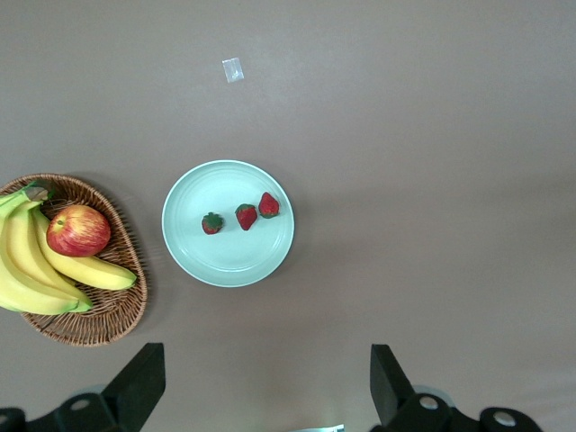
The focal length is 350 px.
relative position of the apple wrt fingertips in gripper coords
Reply in plain English.
The fingertips need to go 27.5 centimetres left, 2.0 centimetres up and 30.2 centimetres forward.

on the wrist cam picture how far up or down is the small pale scrap near column 232, row 67 from where the fingers aim
Reply in plain English.
You need 24.8 centimetres up.

How far must I push the gripper forward so the fingertips line up with the strawberry near column 247, row 215? Reply in plain English.
35.0 centimetres along the approach axis.

Relative to where the hand is now, is the strawberry near column 247, row 215 left or right? Reply in plain English.
The strawberry near column 247, row 215? left.

How far should the end effector advance along its axis to be level with the plate near column 230, row 258? Reply in plain English.
It's 38.9 centimetres.

